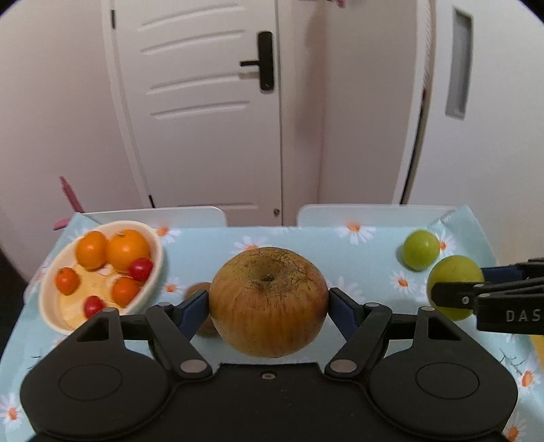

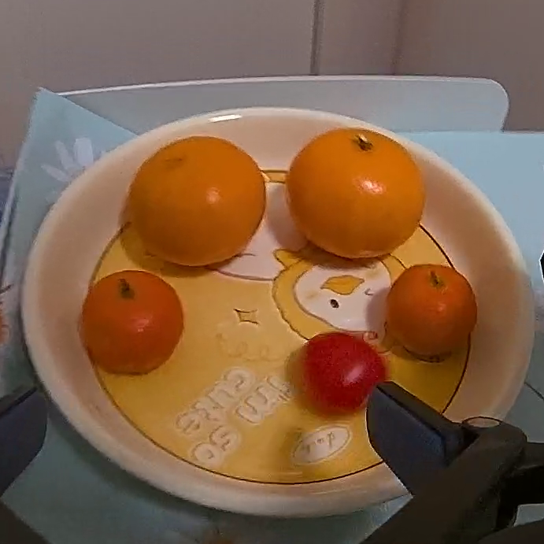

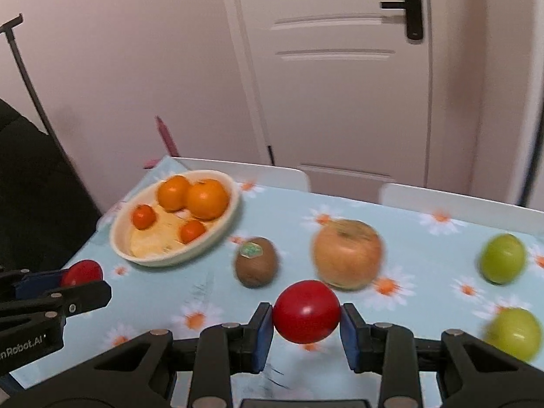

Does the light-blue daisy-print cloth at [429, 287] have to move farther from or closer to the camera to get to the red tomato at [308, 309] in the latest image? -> closer
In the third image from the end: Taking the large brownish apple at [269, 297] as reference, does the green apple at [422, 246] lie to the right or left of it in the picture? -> right
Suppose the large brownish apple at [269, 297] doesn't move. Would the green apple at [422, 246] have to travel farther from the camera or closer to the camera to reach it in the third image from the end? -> closer
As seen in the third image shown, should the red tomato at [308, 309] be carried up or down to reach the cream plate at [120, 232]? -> up
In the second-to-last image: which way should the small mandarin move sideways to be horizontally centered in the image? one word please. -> right
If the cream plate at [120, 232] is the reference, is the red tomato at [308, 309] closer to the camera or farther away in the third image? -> closer
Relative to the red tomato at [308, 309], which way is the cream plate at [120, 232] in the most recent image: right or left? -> left
